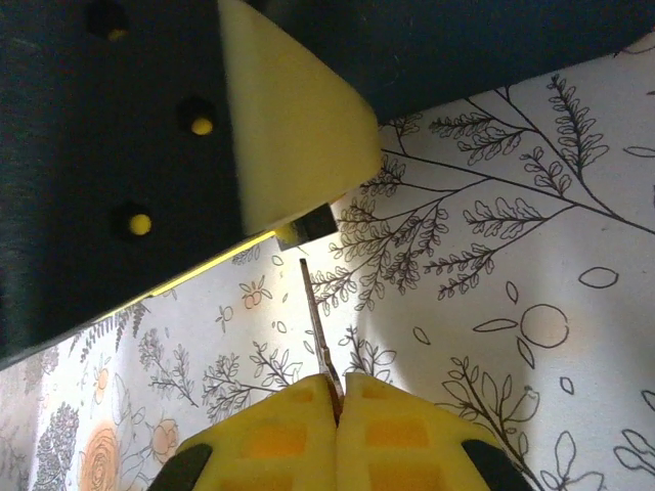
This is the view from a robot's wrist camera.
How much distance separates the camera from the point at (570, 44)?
Somewhere near 8.7 centimeters.

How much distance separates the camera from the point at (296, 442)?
Somewhere near 6.8 centimeters.

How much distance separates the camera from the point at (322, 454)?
Somewhere near 6.0 centimeters.

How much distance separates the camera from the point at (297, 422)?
Somewhere near 7.0 centimeters.

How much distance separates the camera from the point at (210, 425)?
Somewhere near 14.1 centimeters.

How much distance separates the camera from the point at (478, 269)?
Somewhere near 9.3 centimeters.

